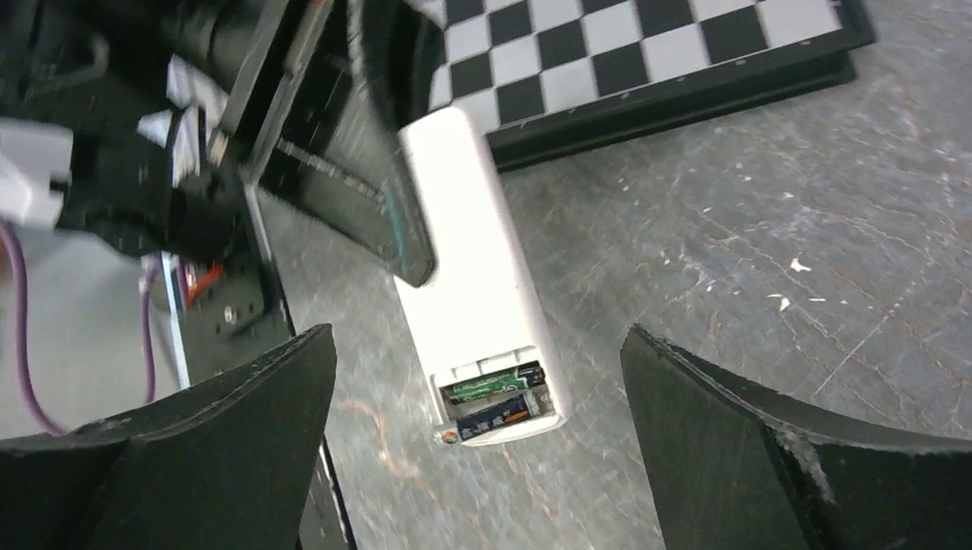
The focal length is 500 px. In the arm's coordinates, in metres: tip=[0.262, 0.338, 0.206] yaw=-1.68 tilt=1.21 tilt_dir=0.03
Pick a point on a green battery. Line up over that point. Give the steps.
Green battery: pixel (524, 377)
Where the gripper would land: (516, 351)
Error right in the image ~ 0.001 m
Error up in the image ~ -0.009 m
Image right, in the arm's axes = (cos(yaw), sin(yaw)) = (cos(-1.68), sin(-1.68)) = (-0.109, -0.994)
Image up, in the arm's axes = (-sin(yaw), cos(yaw)) = (0.994, -0.109)
Move = error right * image right + error up * image up = 0.001 * (-0.109, -0.994) + (-0.009) * (0.994, -0.109) = (-0.009, 0.000) m
Goal = tip + move = (0.262, 0.338) + (-0.009, 0.000) = (0.253, 0.338) m
Distance to move = sqrt((-0.009)**2 + 0.000**2) = 0.009 m
Already lined up (within 0.02 m)? 0.009 < 0.02, so yes
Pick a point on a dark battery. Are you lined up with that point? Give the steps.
Dark battery: pixel (517, 409)
Where the gripper would land: (516, 351)
Error right in the image ~ -0.003 m
Error up in the image ~ -0.021 m
Image right, in the arm's axes = (cos(yaw), sin(yaw)) = (cos(-1.68), sin(-1.68)) = (-0.109, -0.994)
Image up, in the arm's axes = (-sin(yaw), cos(yaw)) = (0.994, -0.109)
Move = error right * image right + error up * image up = -0.003 * (-0.109, -0.994) + (-0.021) * (0.994, -0.109) = (-0.021, 0.005) m
Goal = tip + move = (0.262, 0.338) + (-0.021, 0.005) = (0.241, 0.343) m
Distance to move = sqrt((-0.021)**2 + 0.005**2) = 0.022 m
Lined up (within 0.02 m)? 0.022 >= 0.02, so no
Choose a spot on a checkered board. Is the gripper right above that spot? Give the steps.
Checkered board: pixel (548, 57)
Where the gripper would land: (516, 351)
Error right in the image ~ -0.005 m (measured in the arm's xy plane; from this camera angle, the point appears right of the landing spot)
Error up in the image ~ 0.227 m
Image right, in the arm's axes = (cos(yaw), sin(yaw)) = (cos(-1.68), sin(-1.68)) = (-0.109, -0.994)
Image up, in the arm's axes = (-sin(yaw), cos(yaw)) = (0.994, -0.109)
Move = error right * image right + error up * image up = -0.005 * (-0.109, -0.994) + 0.227 * (0.994, -0.109) = (0.226, -0.020) m
Goal = tip + move = (0.262, 0.338) + (0.226, -0.020) = (0.488, 0.318) m
Distance to move = sqrt(0.226**2 + (-0.020)**2) = 0.227 m
Lined up (within 0.02 m)? 0.227 >= 0.02, so no
